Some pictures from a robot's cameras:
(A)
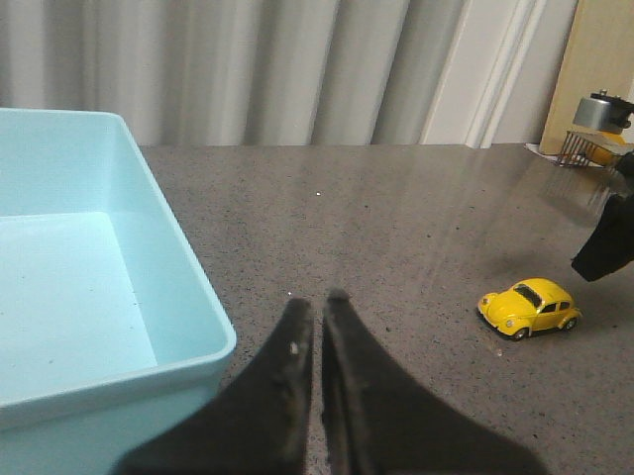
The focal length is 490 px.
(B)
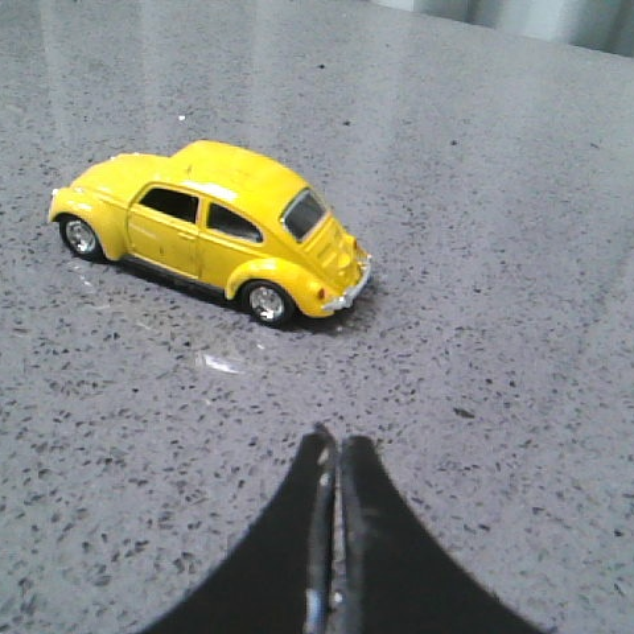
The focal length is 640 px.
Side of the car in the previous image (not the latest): right.
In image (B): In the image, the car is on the left.
